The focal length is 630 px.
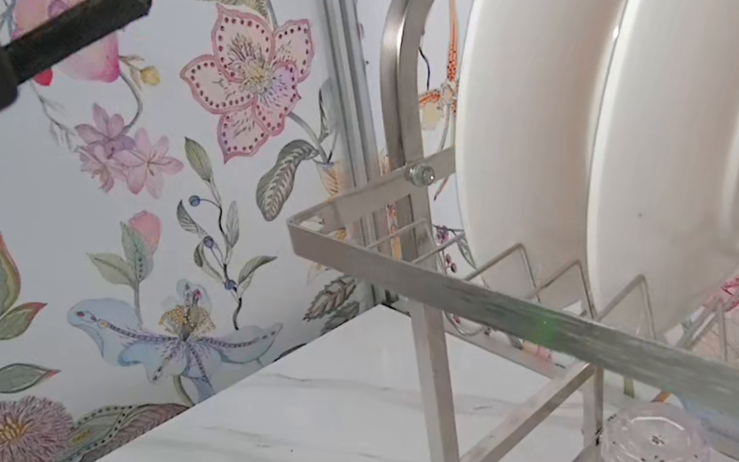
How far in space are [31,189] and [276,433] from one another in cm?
31.6

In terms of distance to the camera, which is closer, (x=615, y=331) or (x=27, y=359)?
(x=615, y=331)

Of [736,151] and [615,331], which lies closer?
[615,331]

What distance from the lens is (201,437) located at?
69.7 cm

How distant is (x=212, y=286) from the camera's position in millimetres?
808

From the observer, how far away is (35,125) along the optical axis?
26.68 inches

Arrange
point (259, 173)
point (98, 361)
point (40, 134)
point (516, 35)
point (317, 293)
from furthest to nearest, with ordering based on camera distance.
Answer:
point (317, 293) > point (259, 173) > point (98, 361) > point (40, 134) > point (516, 35)

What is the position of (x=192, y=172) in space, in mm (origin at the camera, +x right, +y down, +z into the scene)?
(-185, -56, 770)

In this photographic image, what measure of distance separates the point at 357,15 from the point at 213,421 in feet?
1.57

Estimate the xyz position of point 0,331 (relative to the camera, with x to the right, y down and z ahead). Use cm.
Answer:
(-34.2, 9.7, 68.7)

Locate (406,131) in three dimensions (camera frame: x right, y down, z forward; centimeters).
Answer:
(2.0, -4.2, 30.0)

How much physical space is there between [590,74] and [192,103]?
606 millimetres

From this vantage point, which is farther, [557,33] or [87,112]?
[87,112]

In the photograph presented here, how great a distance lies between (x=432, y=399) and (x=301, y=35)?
0.58 meters

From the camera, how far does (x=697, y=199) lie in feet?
0.57

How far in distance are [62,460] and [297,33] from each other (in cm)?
51.8

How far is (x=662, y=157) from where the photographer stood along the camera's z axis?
0.539 feet

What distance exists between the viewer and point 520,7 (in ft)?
0.67

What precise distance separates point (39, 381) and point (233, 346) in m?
0.20

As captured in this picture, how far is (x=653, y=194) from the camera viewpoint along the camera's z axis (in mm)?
169

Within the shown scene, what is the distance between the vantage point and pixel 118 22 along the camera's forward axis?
223mm

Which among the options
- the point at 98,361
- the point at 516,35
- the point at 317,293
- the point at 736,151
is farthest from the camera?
the point at 317,293

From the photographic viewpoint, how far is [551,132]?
21.8 centimetres
